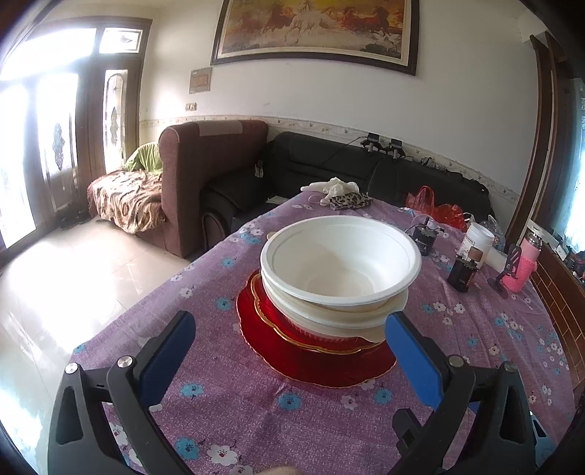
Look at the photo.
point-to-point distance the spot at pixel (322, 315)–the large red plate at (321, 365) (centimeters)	6.4
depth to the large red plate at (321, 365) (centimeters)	18.7
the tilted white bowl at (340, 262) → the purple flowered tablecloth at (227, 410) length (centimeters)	20.7
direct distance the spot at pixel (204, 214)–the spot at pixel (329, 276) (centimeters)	134.9
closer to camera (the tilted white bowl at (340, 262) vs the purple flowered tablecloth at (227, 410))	purple flowered tablecloth
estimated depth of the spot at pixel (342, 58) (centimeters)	128.5
